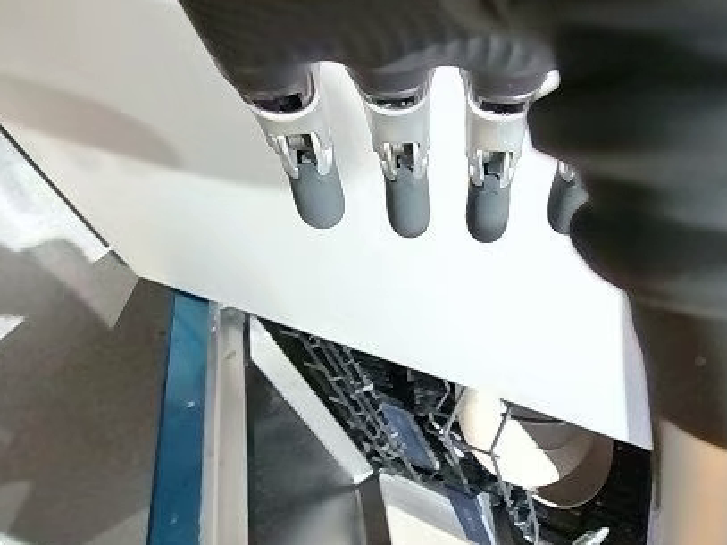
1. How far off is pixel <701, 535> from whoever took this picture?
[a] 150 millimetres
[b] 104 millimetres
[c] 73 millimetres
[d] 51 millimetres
c
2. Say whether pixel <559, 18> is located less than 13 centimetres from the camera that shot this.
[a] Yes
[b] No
a
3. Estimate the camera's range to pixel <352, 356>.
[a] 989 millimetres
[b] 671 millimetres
b
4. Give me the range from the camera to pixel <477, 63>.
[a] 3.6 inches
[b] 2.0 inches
a
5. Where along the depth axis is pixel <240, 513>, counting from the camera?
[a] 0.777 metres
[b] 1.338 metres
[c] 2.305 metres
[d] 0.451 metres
d
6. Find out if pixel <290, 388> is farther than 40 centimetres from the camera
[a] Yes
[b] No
a
